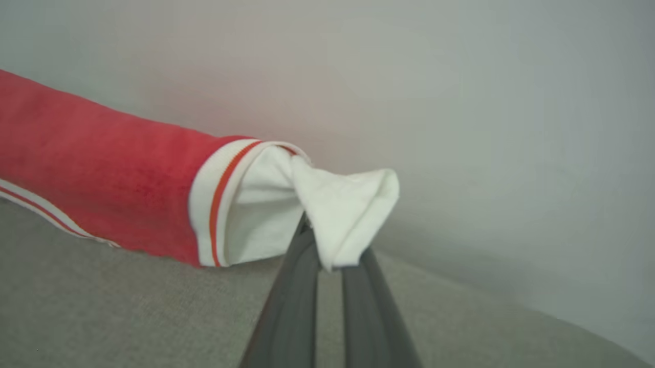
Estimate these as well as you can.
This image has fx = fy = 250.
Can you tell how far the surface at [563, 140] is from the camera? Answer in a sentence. The estimated depth of the surface at [563, 140] from the camera is 23.1 cm.
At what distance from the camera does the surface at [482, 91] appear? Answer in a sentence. Relative to the camera, the surface at [482, 91] sits at a depth of 22.4 cm.
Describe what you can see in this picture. Dark gripper fingers reach up from the bottom edge to the white end of a red and white striped cloth, which lies on a grey-brown surface in front of a pale wall.
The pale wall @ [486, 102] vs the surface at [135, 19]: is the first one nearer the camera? Yes.
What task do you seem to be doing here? Gripping and moving a cloth
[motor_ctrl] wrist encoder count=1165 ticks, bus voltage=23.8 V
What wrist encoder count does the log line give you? 1165 ticks
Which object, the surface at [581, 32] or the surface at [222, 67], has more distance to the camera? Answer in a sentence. Given the surface at [581, 32] and the surface at [222, 67], the farther one from the lens is the surface at [222, 67].
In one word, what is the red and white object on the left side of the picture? Cloth
